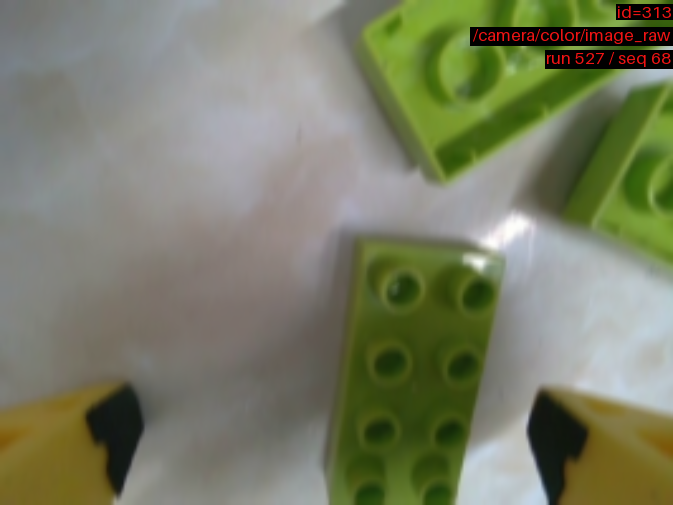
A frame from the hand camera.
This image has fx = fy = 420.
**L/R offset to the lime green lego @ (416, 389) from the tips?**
That's 19 millimeters to the right.

